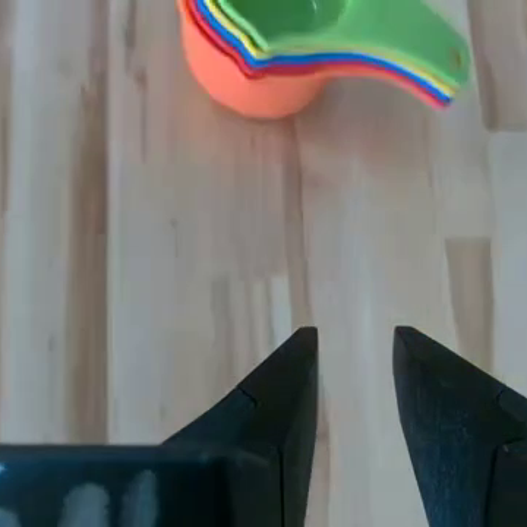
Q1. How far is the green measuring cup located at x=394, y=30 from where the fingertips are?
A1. The separation between the fingertips and the green measuring cup located at x=394, y=30 measures 16.8 cm.

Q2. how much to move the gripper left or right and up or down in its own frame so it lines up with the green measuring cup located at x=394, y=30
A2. The in-plane displacement from the gripper axis to the green measuring cup located at x=394, y=30 amounts to 2.4 cm to the right and 8.4 cm up.

